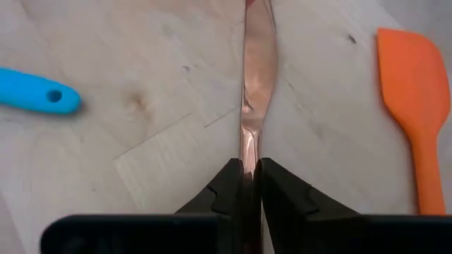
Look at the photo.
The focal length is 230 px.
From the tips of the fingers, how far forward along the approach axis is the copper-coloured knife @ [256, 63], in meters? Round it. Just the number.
0.03
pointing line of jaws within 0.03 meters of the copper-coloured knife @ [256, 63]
No.
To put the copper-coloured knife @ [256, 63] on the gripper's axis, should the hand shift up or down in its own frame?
up
